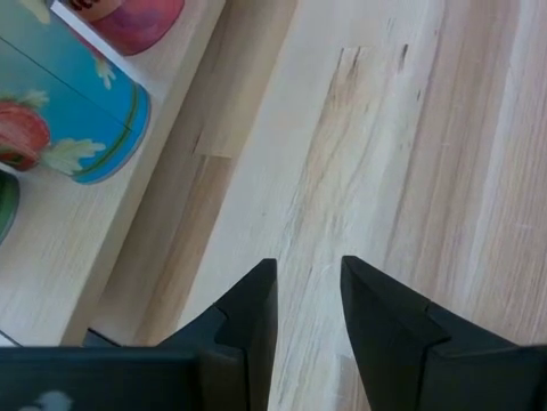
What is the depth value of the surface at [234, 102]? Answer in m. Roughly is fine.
Around 0.24 m.

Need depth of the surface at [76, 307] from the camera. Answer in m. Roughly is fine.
0.18 m.

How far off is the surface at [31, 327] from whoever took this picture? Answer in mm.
Roughly 183 mm.

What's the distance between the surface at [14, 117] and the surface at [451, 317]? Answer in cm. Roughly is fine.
Estimated: 18 cm.

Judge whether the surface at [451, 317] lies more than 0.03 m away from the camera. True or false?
True.

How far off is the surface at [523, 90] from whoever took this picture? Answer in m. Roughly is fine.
The depth is 0.16 m.

